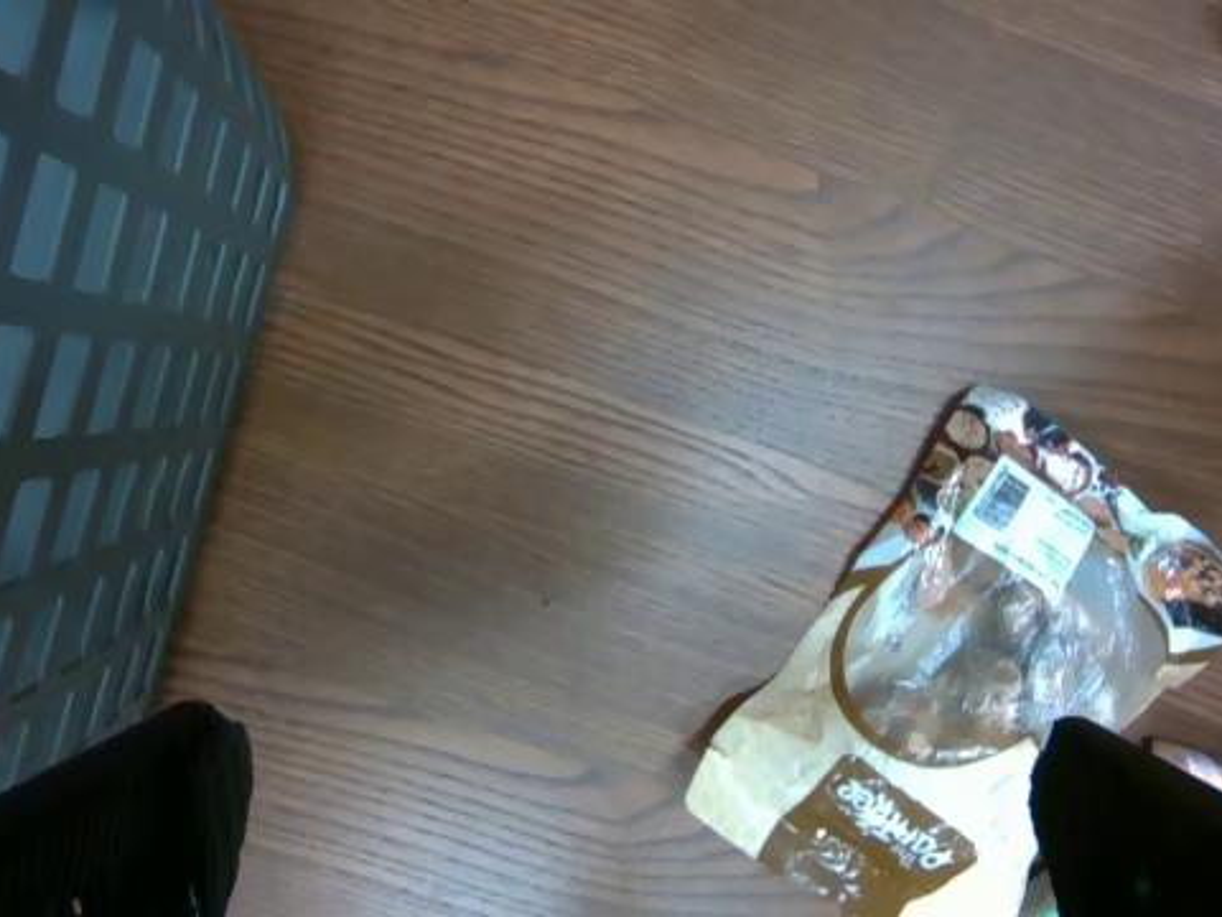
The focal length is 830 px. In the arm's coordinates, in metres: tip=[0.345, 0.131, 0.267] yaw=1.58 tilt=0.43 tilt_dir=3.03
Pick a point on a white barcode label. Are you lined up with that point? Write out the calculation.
White barcode label: at (1024, 526)
Spot straight below the gripper: (598, 518)
Offset right in the image ≈ 0.178 m
Offset up in the image ≈ 0.000 m
Image right, in the arm's axes = (cos(yaw), sin(yaw)) = (cos(1.58), sin(1.58)) = (-0.009, 1.000)
Image up, in the arm's axes = (-sin(yaw), cos(yaw)) = (-1.000, -0.009)
Move = offset right * image right + offset up * image up = 0.178 * (-0.009, 1.000) + 0.000 * (-1.000, -0.009) = (-0.002, 0.178) m
New position = tip + move = (0.345, 0.131) + (-0.002, 0.178) = (0.343, 0.309) m
Length of the move = sqrt((-0.002)^2 + 0.178^2) = 0.178 m
Lined up (within 0.02 m)? 0.178 >= 0.02, so no
